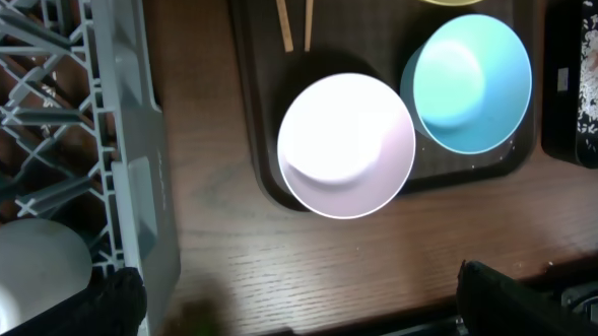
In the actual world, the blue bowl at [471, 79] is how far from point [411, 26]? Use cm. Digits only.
8.4
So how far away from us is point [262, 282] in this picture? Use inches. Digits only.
12.7
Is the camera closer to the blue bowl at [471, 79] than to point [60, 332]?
no
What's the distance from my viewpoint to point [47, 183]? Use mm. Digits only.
266
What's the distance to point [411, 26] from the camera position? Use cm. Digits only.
31.7
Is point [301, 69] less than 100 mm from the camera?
no
